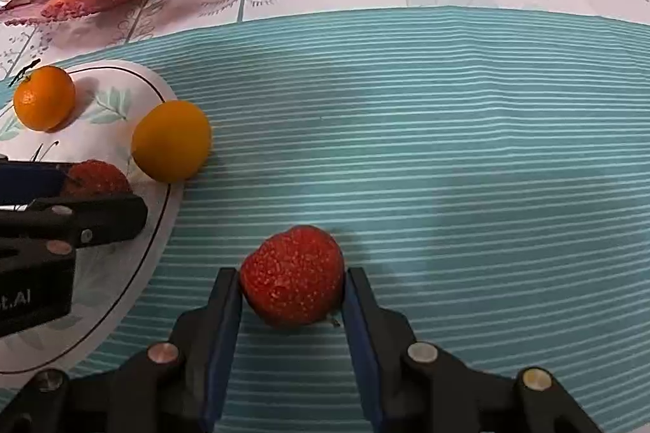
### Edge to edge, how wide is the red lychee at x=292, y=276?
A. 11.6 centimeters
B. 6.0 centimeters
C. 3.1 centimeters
C

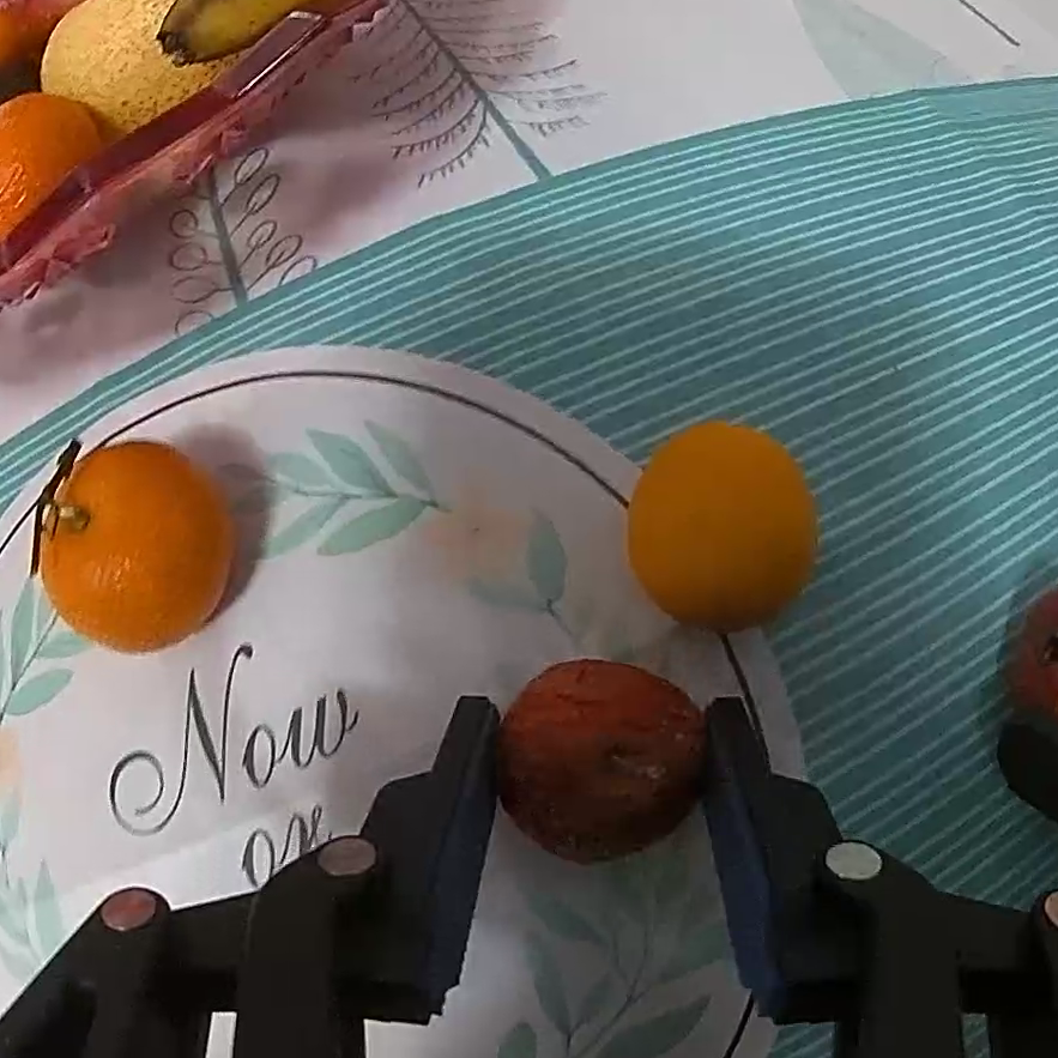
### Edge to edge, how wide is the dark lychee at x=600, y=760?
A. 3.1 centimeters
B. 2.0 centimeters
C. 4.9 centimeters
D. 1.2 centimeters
A

